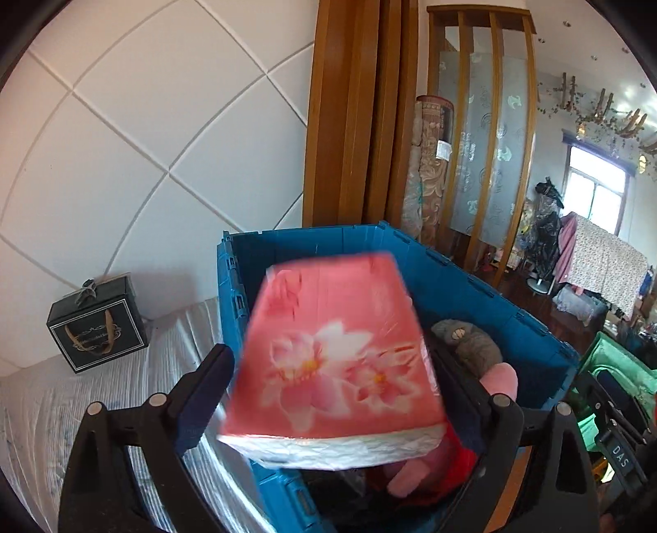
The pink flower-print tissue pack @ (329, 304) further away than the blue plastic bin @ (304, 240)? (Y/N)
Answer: N
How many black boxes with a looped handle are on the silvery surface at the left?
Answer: One
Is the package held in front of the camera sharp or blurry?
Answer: Slightly blurry
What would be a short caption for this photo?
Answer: Gripper holding a floral package over a crate
